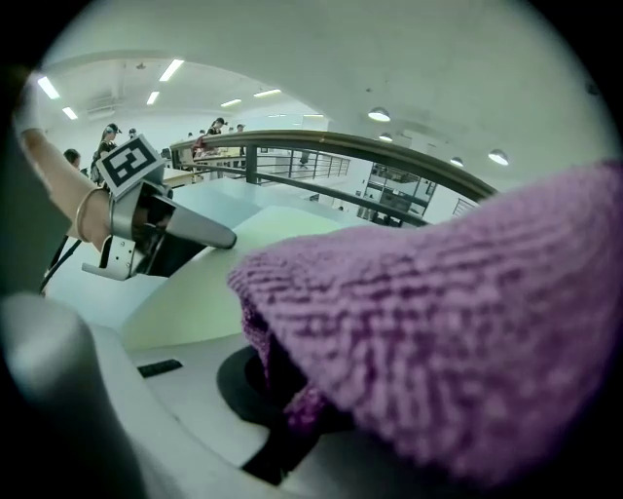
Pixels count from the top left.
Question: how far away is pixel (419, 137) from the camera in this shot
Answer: I'd say 383.6 cm.

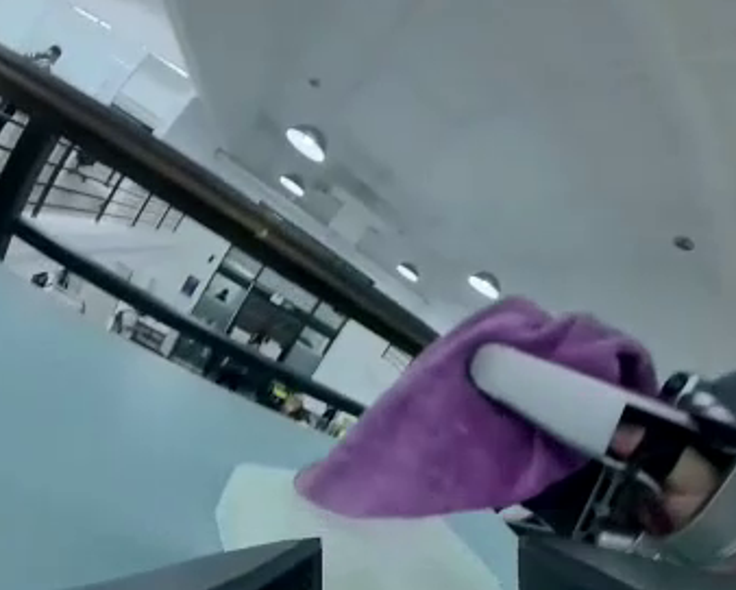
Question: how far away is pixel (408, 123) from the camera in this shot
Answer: I'd say 395.4 cm.

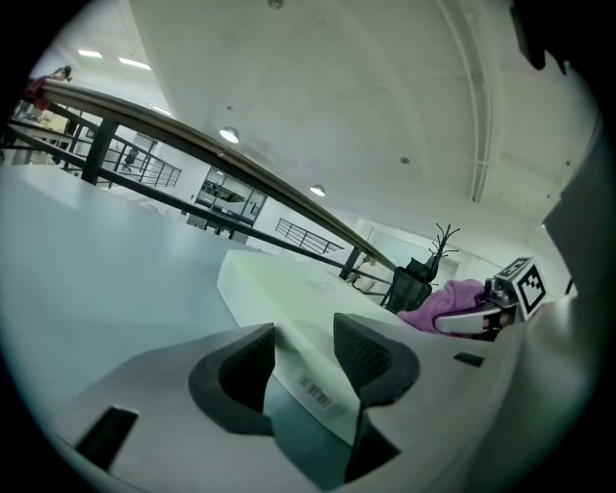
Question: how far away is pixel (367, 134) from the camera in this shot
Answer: I'd say 252.3 cm.

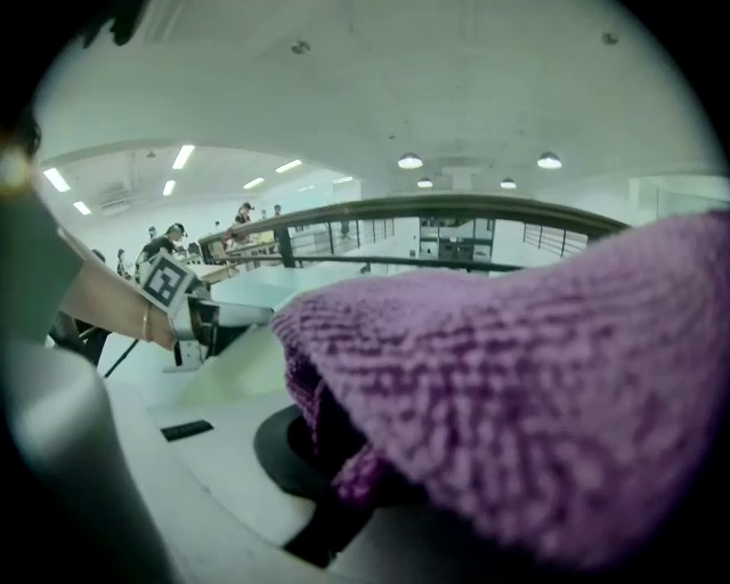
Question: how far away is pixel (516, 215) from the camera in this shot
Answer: I'd say 41.9 cm.

